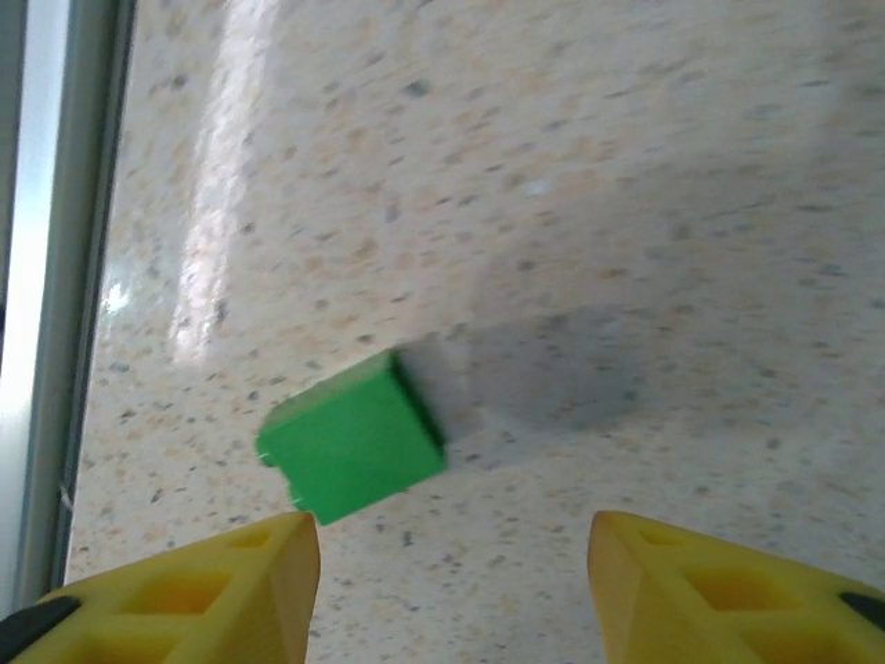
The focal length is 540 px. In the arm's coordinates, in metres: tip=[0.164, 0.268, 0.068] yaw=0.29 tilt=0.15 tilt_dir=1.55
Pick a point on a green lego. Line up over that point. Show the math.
Green lego: at (354, 435)
Spot straight below the gripper: (441, 397)
Error right in the image ~ -0.022 m
Error up in the image ~ -0.003 m
Image right, in the arm's axes = (cos(yaw), sin(yaw)) = (cos(0.29), sin(0.29)) = (0.958, 0.286)
Image up, in the arm's axes = (-sin(yaw), cos(yaw)) = (-0.286, 0.958)
Move = error right * image right + error up * image up = -0.022 * (0.958, 0.286) + (-0.003) * (-0.286, 0.958) = (-0.020, -0.009) m
Goal = tip + move = (0.164, 0.268) + (-0.020, -0.009) = (0.144, 0.259) m
Length of the move = sqrt((-0.020)**2 + (-0.009)**2) = 0.022 m
Lined up before the move (within 0.02 m)? 0.022 >= 0.02, so no
